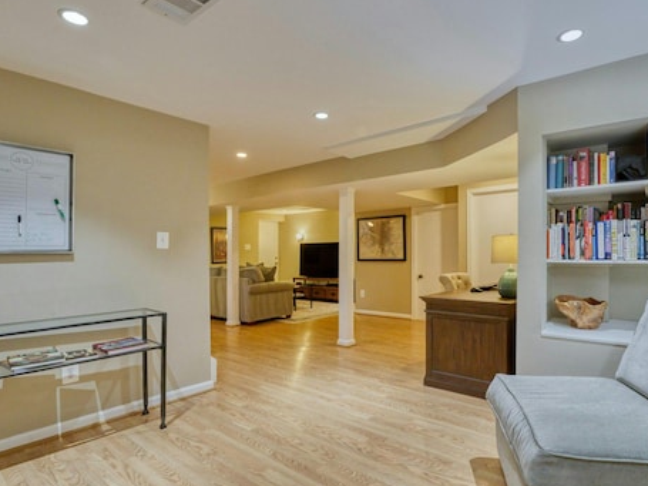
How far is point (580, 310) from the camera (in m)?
2.457
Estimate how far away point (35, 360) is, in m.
2.082
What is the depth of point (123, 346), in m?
2.412
